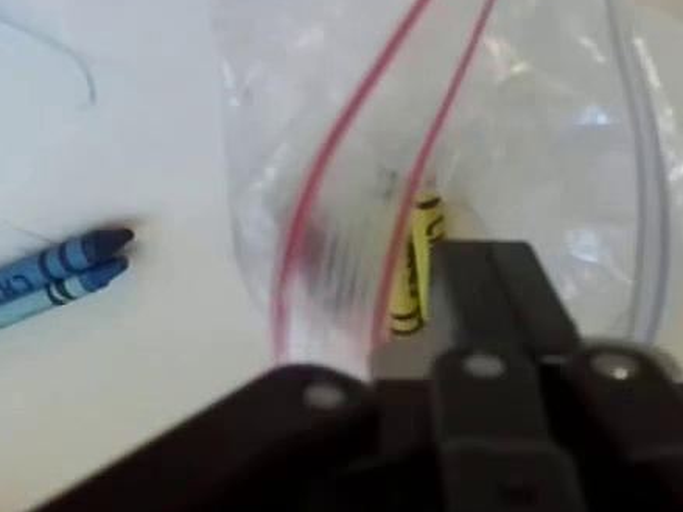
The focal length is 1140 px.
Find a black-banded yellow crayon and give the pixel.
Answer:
(420, 243)

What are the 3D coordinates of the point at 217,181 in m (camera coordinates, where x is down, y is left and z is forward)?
(-0.017, 0.029, 0.262)

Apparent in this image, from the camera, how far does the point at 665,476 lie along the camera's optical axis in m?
0.10

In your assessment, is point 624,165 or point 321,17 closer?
point 321,17

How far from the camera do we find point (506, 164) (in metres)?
0.25

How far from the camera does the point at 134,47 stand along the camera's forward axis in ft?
0.76

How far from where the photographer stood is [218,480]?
10.5cm

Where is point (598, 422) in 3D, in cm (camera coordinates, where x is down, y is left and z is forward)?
(1.7, -2.6, 12.0)

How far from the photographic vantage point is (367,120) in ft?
0.80

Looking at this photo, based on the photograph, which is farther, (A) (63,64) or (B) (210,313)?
(B) (210,313)

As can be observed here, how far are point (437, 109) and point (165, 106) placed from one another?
5.9 cm

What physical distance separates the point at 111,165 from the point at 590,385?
0.16m

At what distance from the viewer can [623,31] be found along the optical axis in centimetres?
22.5

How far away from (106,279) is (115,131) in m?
0.05

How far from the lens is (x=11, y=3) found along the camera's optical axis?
22.4 cm

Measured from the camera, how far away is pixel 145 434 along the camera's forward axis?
13.70 inches

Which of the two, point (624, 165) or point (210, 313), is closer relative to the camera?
point (624, 165)
